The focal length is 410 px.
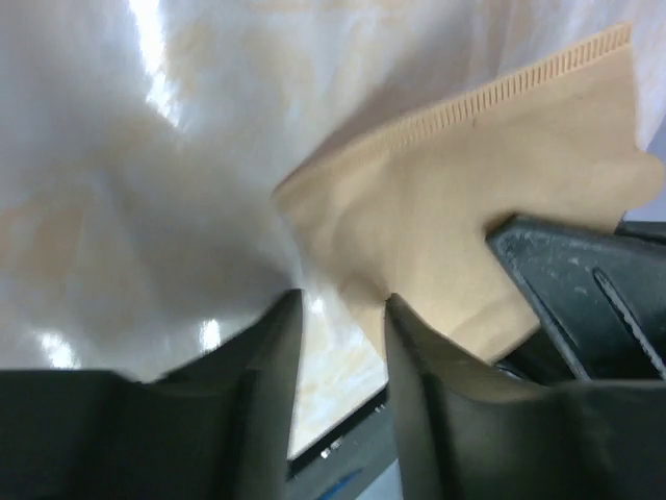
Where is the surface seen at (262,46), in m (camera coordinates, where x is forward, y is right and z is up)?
(0.094, -0.018, 0.048)

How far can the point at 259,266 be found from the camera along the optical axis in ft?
0.427

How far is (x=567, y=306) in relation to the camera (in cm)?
14.3

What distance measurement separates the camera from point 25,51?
0.067 metres

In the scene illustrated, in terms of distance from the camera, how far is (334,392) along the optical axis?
217 mm

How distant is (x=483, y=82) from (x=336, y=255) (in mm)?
92

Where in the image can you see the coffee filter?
[489, 198]

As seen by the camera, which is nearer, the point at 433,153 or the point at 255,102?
the point at 255,102

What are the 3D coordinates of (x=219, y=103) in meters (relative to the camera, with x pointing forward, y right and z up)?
(0.094, -0.028, 0.034)

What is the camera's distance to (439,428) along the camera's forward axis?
61 millimetres

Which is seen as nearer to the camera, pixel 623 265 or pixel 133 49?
pixel 133 49

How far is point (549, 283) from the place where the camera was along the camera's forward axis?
14.2 centimetres

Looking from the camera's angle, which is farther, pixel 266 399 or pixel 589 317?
pixel 589 317

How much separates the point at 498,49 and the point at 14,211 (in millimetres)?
166

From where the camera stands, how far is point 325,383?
0.205 m

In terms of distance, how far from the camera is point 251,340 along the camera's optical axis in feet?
0.316

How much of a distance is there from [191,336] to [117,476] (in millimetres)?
93

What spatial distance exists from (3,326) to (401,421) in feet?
0.307
